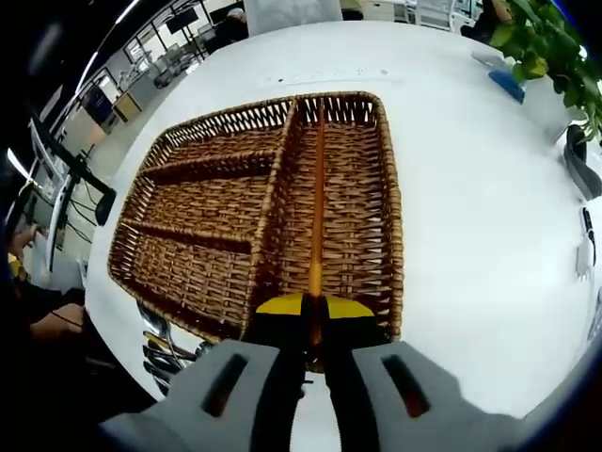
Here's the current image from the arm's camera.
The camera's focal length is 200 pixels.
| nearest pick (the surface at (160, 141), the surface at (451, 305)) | The surface at (451, 305). |
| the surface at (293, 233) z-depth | 7.1 inches. |
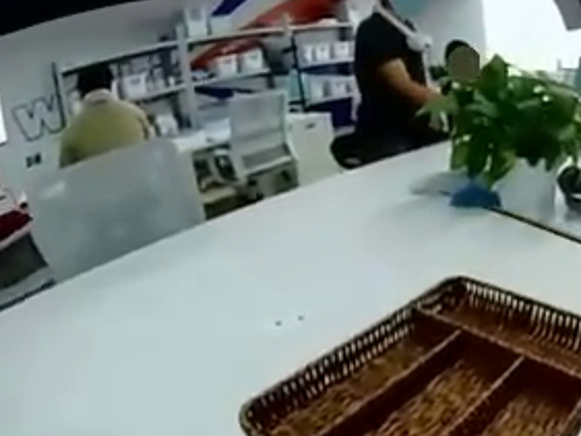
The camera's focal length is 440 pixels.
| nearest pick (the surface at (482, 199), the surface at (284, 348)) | The surface at (284, 348). |
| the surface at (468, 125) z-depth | 32.7 inches. |
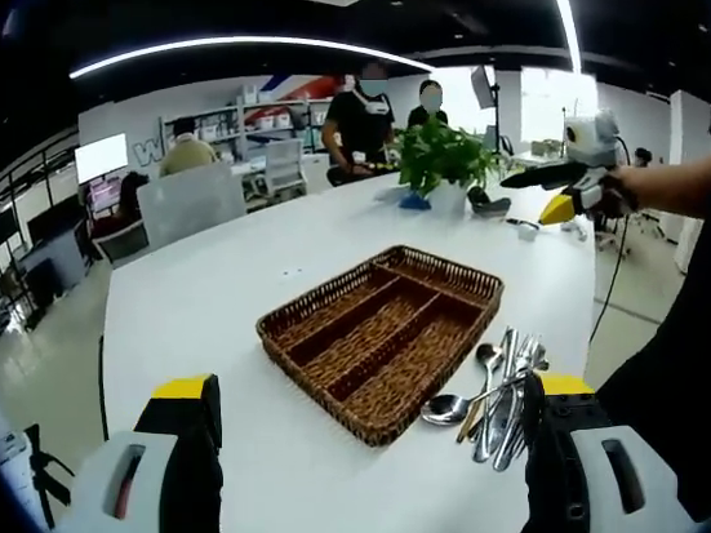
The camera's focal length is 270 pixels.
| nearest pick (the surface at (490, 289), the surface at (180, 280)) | The surface at (490, 289). |
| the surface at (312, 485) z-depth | 8.6 inches. |
